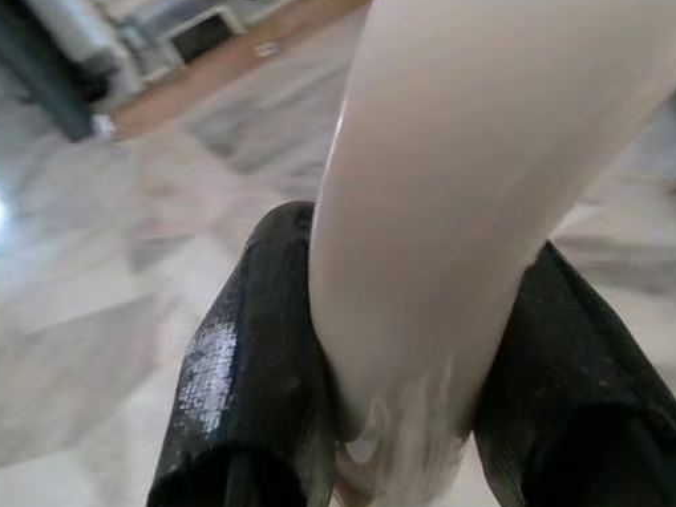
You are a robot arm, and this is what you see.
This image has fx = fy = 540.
distance from camera to the surface at 496,381 (inches)? A rough figure will do. 3 in.
How far does the camera sit from the surface at 656,69 (inches)? A rough figure will do. 3 in.
The surface at 618,213 is how far from the dustpan handle at 482,133 (inches)? A rough figure will do. 36 in.
Quick check: how far is the surface at 460,101 from the surface at 656,69 (inches)? A rough figure will do. 1 in.
For this image, determine the depth of the dustpan handle at 482,133. (in inches) A rough figure will do. 3 in.
Less than 6.1 in from the camera: is that where the surface at 460,101 is? Answer yes or no. Yes.
